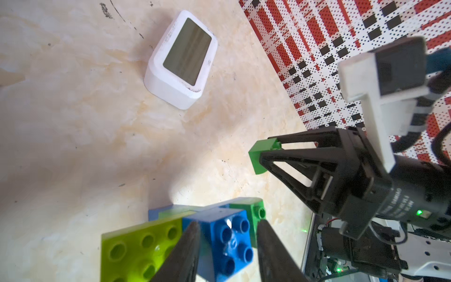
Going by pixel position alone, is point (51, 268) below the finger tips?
yes
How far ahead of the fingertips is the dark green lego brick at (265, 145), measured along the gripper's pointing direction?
108 millimetres
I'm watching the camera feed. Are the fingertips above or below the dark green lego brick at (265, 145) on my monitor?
below
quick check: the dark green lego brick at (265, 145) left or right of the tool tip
right
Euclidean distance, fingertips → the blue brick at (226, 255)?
13 millimetres
